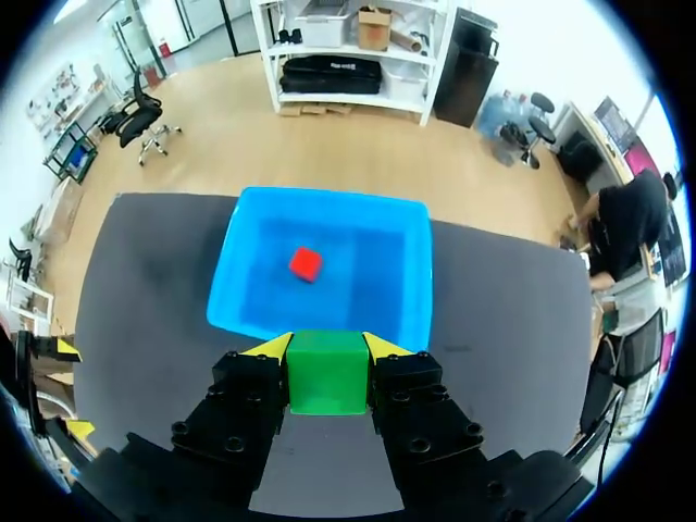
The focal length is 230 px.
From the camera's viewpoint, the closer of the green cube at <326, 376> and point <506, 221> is the green cube at <326, 376>.
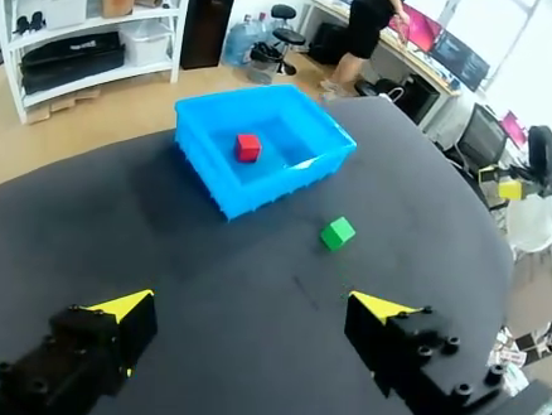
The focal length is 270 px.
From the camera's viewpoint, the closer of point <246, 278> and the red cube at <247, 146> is point <246, 278>.
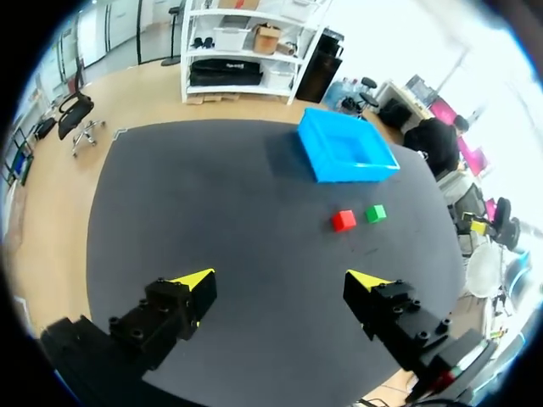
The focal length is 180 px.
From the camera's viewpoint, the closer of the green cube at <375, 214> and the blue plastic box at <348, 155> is the green cube.
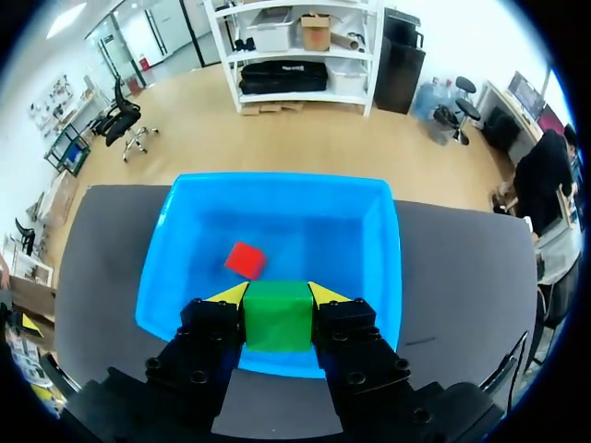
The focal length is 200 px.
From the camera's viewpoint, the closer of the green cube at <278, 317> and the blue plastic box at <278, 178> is the green cube.
